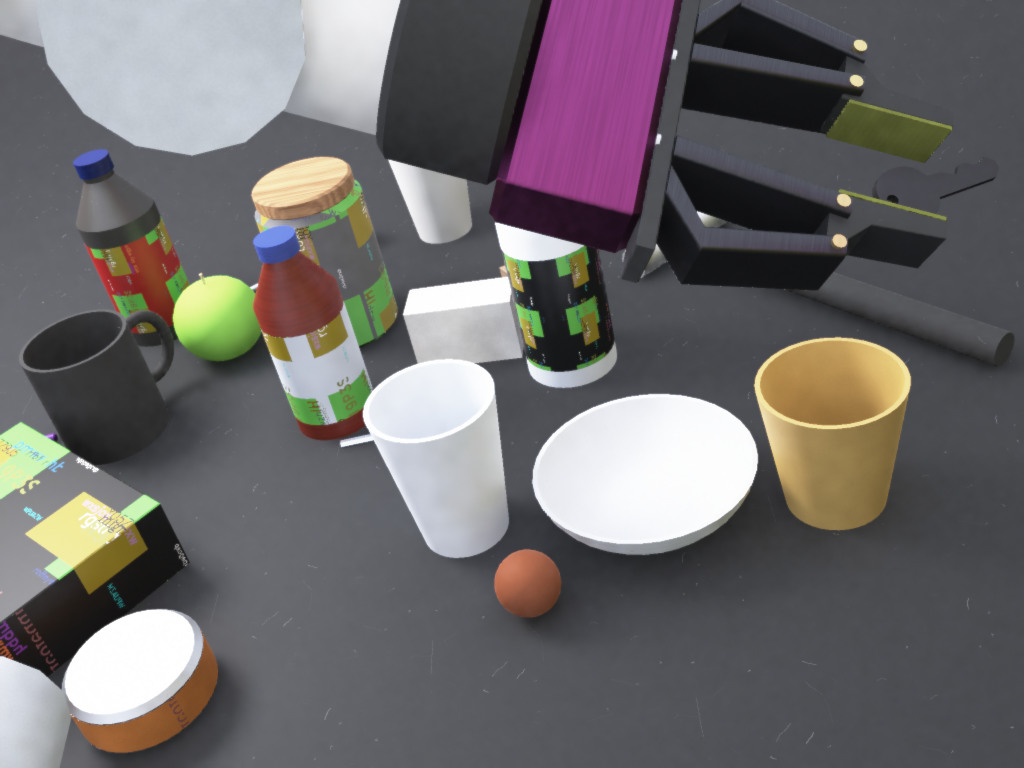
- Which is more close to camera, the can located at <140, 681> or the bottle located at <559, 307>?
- The can.
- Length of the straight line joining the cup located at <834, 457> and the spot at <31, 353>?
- Around 0.613m.
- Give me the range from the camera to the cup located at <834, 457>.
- Around 0.645m.
